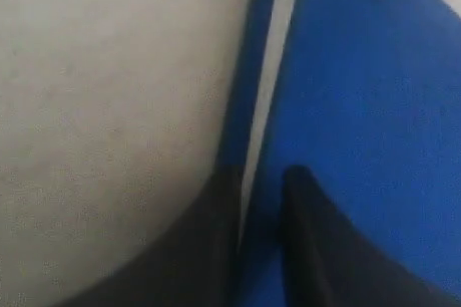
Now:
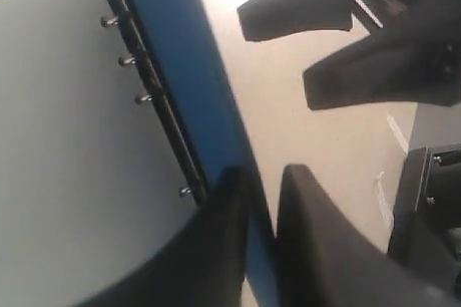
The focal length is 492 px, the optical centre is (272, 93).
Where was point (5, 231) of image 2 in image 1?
out of view
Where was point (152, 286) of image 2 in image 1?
on the gripper
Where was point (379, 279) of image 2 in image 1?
on the gripper
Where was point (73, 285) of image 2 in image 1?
out of view
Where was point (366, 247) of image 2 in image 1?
on the gripper
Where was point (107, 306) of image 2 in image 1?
on the gripper
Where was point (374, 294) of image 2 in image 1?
on the gripper
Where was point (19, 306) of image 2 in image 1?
out of view
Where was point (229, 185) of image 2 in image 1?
on the gripper
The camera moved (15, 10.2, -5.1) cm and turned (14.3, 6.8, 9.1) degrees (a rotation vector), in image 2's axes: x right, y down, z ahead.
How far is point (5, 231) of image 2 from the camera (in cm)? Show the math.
Match in image 1: out of view, so can't triangulate
Depth ~ 21.2 cm
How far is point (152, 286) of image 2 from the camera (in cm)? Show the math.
Match in image 1: it moves with the camera, so can't triangulate
Depth ~ 6.6 cm
